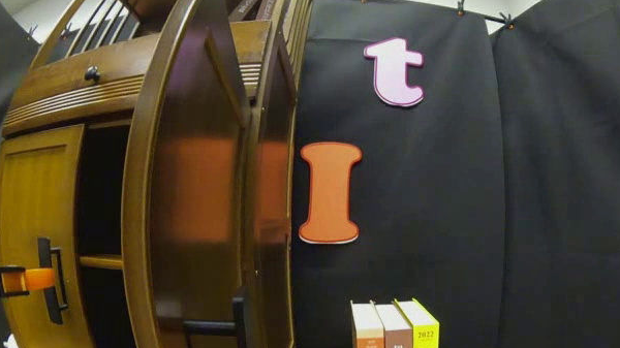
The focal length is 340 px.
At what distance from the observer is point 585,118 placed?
0.592 m

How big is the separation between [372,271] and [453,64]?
733 mm

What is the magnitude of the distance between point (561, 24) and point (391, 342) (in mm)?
1034

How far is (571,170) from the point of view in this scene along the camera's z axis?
0.624 m

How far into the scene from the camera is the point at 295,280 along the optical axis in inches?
29.18

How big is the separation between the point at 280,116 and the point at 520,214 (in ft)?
2.369

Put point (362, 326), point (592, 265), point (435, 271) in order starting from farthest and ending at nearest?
point (435, 271)
point (592, 265)
point (362, 326)

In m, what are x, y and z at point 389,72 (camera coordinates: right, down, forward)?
(0.208, -0.331, 0.880)

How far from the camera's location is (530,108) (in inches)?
32.60

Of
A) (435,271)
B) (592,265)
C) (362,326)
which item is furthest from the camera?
(435,271)

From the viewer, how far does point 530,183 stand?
773mm

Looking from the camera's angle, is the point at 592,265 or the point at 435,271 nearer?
the point at 592,265

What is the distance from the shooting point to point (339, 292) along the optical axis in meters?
0.737

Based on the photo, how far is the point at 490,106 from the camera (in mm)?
863

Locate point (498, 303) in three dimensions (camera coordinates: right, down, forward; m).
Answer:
(0.498, 0.391, 0.716)

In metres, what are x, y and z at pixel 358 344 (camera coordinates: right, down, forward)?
(0.044, 0.207, 0.309)

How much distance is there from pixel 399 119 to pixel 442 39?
15.33 inches

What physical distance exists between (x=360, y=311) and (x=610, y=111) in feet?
2.384

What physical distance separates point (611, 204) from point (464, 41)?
2.443 ft

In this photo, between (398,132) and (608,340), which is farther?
(398,132)

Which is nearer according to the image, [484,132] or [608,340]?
[608,340]

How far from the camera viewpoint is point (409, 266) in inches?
29.62

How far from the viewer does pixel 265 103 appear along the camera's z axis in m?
0.335
